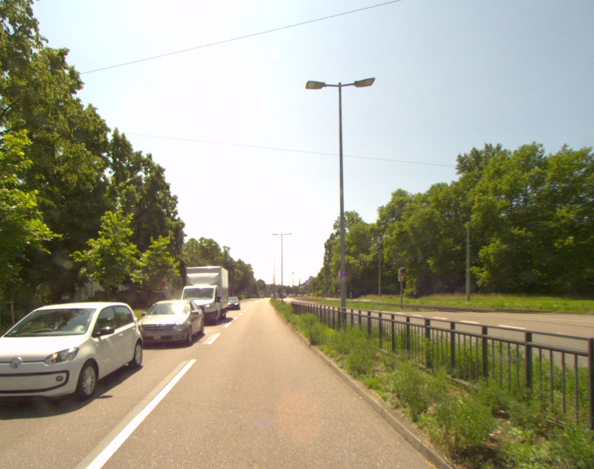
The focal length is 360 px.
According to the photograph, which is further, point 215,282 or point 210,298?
point 215,282

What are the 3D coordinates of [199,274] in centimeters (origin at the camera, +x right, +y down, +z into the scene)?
(-600, 238, 2096)

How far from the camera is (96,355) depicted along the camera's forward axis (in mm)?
5162

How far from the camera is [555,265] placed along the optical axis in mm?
53483

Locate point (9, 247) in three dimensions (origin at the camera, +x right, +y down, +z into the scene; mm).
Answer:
(-9309, 348, 10471)

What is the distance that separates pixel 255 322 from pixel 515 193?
5920 centimetres

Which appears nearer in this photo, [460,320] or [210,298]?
[210,298]

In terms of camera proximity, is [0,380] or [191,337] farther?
[191,337]

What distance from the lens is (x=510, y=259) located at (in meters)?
55.8

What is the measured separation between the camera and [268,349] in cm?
1053

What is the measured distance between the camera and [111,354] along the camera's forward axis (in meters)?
5.65

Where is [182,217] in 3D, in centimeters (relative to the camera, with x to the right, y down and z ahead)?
(-1390, -200, 4221)

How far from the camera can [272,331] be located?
1551cm

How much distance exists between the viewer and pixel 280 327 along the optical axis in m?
17.0

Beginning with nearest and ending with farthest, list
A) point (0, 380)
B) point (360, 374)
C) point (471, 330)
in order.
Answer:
1. point (0, 380)
2. point (360, 374)
3. point (471, 330)

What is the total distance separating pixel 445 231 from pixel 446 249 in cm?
463

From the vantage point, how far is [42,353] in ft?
14.8

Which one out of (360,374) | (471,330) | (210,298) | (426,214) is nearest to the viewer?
(360,374)

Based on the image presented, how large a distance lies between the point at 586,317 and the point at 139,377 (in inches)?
979

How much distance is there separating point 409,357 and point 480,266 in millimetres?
63057

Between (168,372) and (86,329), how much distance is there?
2184 mm

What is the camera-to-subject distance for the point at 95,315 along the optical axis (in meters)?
5.75

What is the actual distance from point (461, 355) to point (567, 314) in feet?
80.5
